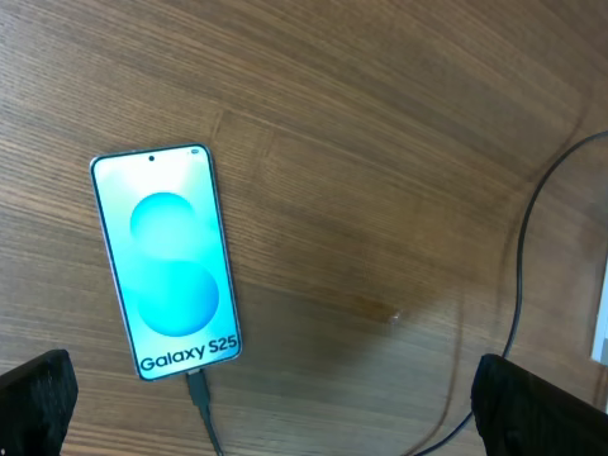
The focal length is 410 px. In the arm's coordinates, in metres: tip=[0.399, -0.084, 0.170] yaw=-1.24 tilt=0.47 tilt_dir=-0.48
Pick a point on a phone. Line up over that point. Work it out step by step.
Phone: at (156, 184)
Where the gripper would land: (184, 244)
Error right in the image ≈ -0.015 m
Error up in the image ≈ 0.038 m
Image right, in the arm's axes = (cos(yaw), sin(yaw)) = (cos(-1.24), sin(-1.24)) = (0.325, -0.946)
Image up, in the arm's axes = (-sin(yaw), cos(yaw)) = (0.946, 0.325)
Move = error right × image right + error up × image up = -0.015 × (0.325, -0.946) + 0.038 × (0.946, 0.325) = (0.031, 0.027) m
New position = tip + move = (0.399, -0.084) + (0.031, 0.027) = (0.430, -0.057) m
Length of the move = √(0.031² + 0.027²) = 0.041 m
Lined up before the move (within 0.02 m)? 0.041 ≥ 0.02, so no
